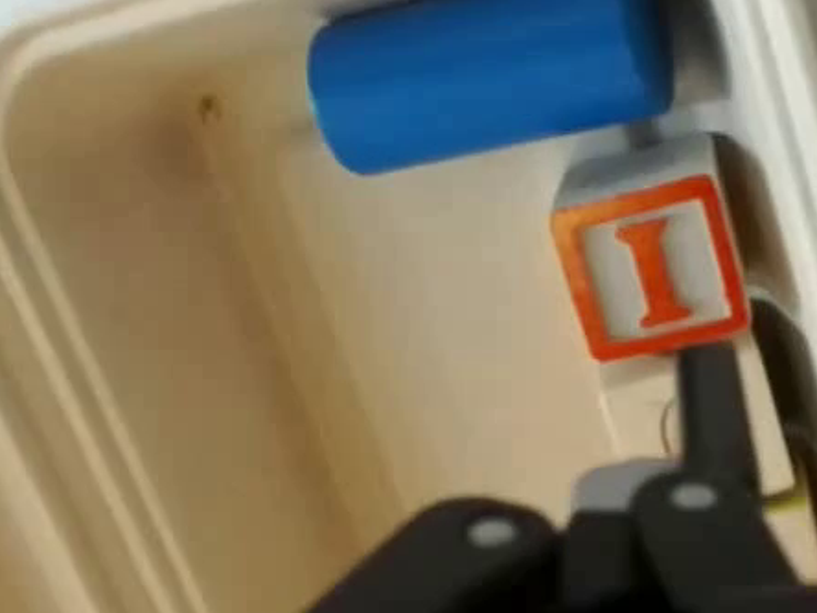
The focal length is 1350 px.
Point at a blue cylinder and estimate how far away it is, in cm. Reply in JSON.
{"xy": [521, 59], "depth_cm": 21.4}
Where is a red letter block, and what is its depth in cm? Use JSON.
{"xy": [637, 210], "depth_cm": 23.6}
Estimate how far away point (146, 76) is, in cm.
23.3
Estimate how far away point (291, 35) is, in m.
0.24
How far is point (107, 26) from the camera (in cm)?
19.9
